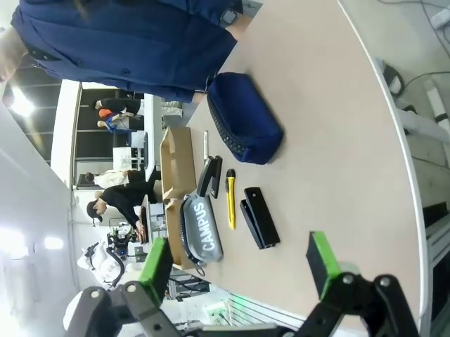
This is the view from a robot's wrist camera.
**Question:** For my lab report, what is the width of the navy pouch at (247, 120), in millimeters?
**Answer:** 105 millimetres

